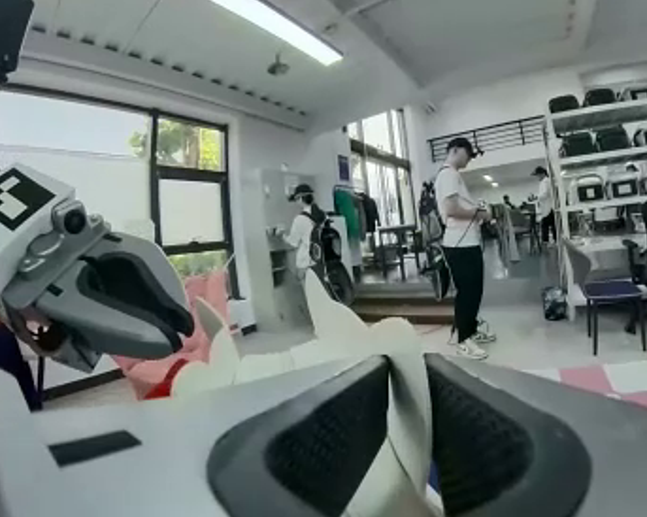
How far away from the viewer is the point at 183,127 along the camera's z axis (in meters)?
3.249

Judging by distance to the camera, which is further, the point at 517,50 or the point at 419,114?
the point at 419,114

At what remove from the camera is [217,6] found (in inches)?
72.26

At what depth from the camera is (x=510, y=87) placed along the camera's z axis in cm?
398.4

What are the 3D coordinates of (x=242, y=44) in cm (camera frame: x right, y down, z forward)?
(-91.3, -204.2, 239.6)

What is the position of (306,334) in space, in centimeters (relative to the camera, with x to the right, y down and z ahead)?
(-20.7, 87.3, 333.0)

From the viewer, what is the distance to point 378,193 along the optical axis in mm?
5134

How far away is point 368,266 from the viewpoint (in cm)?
506.7

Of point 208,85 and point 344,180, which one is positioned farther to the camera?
point 344,180

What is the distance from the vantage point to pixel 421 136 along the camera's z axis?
4.746 metres

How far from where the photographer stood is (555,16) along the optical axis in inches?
60.71

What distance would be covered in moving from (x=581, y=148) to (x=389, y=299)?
2.706 metres

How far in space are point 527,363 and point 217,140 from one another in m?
4.142

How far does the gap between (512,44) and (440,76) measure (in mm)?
959

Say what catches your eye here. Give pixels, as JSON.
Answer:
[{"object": "backpack", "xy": [378, 491]}]

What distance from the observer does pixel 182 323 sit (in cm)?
19.3

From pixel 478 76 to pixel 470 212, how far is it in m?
2.201

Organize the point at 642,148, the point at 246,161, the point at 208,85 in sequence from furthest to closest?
1. the point at 246,161
2. the point at 208,85
3. the point at 642,148
